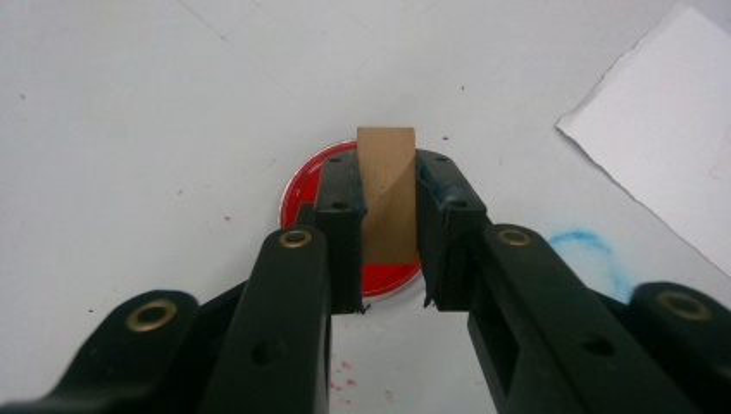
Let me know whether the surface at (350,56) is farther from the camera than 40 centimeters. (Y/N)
N
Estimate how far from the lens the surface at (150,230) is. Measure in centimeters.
20.2 centimeters
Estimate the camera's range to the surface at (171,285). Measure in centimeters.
19.4 centimeters
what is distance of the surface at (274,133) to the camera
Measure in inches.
8.2 inches
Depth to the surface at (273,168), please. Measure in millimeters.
204 millimeters
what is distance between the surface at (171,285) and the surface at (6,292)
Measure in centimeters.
9.4 centimeters
